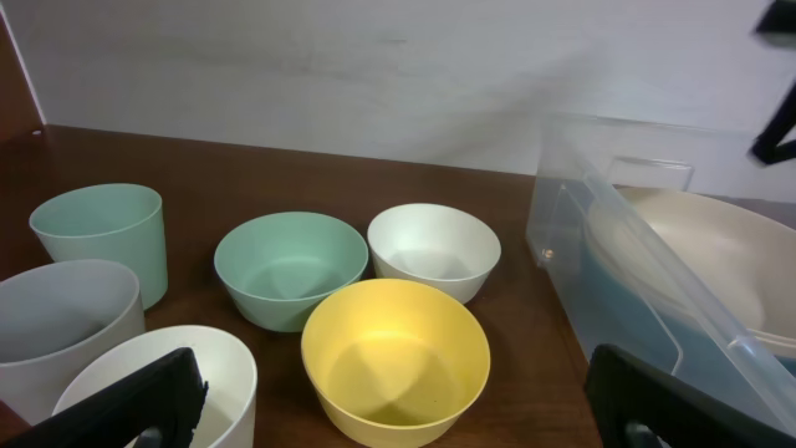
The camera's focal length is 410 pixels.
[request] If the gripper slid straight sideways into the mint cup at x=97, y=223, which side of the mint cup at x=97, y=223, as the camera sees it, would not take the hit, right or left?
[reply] Left.
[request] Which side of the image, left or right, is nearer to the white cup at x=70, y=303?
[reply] Left.
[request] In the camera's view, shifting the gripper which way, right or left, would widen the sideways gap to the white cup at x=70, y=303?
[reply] Right.
